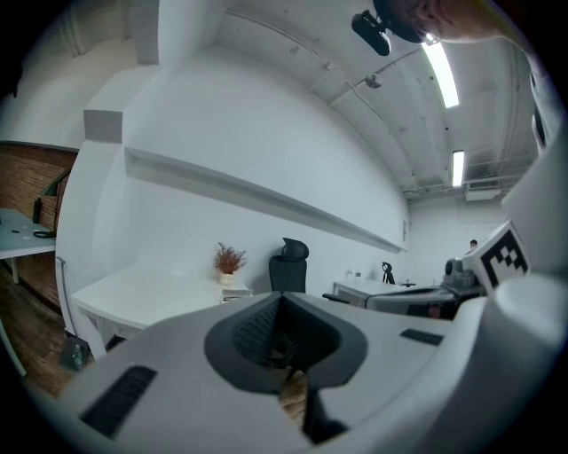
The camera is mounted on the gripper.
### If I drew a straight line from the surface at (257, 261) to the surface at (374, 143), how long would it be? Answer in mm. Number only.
2782

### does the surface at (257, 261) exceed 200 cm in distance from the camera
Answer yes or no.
no

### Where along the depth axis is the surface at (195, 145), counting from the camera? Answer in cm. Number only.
67.7

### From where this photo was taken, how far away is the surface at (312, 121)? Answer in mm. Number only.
1239

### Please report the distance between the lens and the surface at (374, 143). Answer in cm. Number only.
197.1

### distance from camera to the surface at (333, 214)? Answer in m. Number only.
1.288

